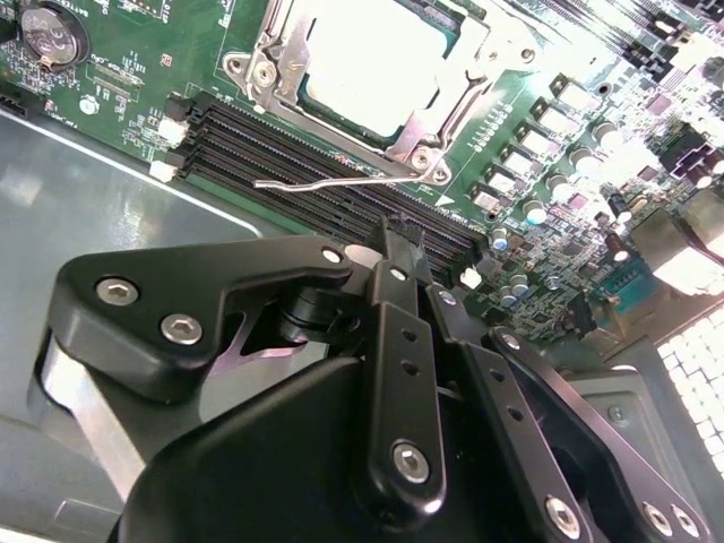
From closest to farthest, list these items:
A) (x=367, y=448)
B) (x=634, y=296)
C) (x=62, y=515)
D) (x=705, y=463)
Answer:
(x=367, y=448)
(x=62, y=515)
(x=705, y=463)
(x=634, y=296)

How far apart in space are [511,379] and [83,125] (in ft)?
0.674

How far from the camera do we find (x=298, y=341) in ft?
0.376

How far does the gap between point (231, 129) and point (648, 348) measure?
0.680 ft

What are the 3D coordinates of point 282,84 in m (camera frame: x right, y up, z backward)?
(-0.030, 0.070, -0.169)

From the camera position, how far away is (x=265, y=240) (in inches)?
4.24

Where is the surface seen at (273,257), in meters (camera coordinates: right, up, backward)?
(-0.020, 0.002, -0.104)

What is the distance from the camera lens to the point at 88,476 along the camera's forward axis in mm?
121

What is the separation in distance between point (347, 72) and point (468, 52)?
43 mm

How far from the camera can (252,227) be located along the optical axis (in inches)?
8.49

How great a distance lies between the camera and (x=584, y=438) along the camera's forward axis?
97 mm

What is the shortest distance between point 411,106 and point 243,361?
0.115m

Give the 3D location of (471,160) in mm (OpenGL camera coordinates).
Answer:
(46, 45, -188)

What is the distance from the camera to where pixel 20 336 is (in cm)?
13.7

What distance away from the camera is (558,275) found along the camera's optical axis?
22.3 centimetres

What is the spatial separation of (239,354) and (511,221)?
148 mm

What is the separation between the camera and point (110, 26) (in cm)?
16.9

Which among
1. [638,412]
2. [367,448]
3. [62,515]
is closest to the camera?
[367,448]

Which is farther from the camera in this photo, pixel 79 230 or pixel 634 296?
pixel 634 296

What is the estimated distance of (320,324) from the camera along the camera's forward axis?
11.3cm

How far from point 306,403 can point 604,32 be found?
0.158 meters

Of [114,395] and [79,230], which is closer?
[114,395]

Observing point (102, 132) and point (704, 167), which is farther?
point (102, 132)
